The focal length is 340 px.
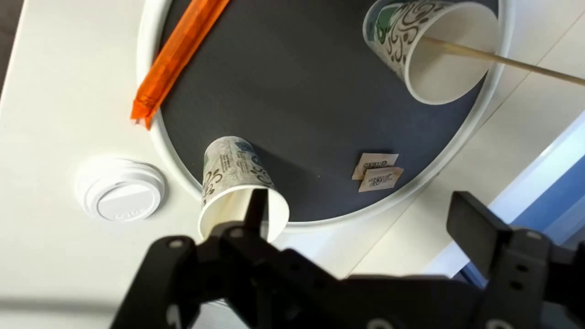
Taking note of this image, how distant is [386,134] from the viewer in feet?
1.536

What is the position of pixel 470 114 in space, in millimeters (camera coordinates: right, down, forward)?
(259, -76, 494)

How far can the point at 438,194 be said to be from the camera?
22.90 inches

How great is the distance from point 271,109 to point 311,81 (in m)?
0.056

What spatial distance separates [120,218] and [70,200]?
0.060 m

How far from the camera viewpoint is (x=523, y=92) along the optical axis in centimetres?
51.6

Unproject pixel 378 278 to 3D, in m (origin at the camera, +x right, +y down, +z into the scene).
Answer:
(0.024, 0.033, 0.097)

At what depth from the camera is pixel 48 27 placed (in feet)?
0.970

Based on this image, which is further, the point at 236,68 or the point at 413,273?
the point at 413,273

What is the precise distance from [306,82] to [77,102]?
239 mm

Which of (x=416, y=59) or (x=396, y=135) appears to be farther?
(x=396, y=135)

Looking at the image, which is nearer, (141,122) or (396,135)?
(141,122)

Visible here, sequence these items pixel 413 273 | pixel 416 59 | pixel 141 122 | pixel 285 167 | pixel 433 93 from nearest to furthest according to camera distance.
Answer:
1. pixel 433 93
2. pixel 416 59
3. pixel 141 122
4. pixel 285 167
5. pixel 413 273

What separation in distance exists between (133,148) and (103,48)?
0.114m

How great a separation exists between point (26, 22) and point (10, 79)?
5.8cm

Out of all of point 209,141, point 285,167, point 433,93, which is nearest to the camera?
point 433,93

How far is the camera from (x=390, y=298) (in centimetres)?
8.8

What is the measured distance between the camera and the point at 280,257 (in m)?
0.095

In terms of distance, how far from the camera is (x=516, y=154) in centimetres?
50.1

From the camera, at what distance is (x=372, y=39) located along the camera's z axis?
0.353m

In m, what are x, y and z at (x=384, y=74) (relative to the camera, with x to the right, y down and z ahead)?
(0.110, -0.112, 0.411)

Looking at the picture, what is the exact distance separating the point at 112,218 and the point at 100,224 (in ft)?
0.154

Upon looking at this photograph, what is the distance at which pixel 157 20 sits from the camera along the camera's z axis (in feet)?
1.001
